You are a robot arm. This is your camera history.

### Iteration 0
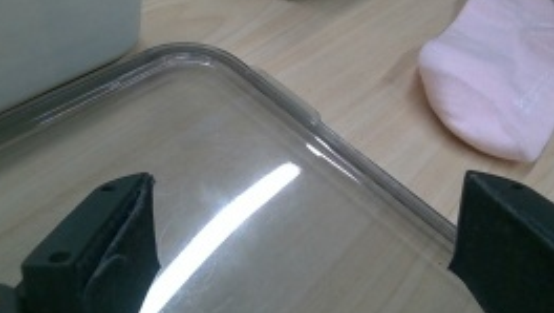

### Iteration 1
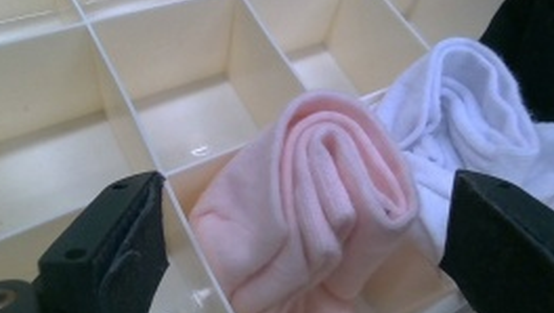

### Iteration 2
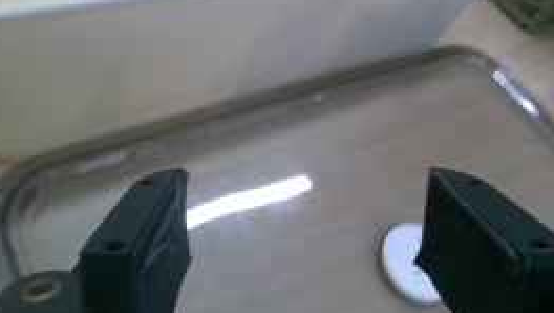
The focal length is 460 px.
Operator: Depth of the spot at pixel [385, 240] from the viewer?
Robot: 0.197 meters
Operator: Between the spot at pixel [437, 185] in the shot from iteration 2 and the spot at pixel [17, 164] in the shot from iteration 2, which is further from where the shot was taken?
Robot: The spot at pixel [17, 164] in the shot from iteration 2
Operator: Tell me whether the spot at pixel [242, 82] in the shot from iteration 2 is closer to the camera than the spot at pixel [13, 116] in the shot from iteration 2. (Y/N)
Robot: N
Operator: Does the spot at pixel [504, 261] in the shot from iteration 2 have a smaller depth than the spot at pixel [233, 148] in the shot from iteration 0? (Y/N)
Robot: Y
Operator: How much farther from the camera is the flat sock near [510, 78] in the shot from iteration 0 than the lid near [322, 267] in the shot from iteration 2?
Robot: 0.074 meters
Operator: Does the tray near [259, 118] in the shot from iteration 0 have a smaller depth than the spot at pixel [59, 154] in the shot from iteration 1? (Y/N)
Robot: N
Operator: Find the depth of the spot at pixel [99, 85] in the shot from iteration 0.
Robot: 0.193 meters
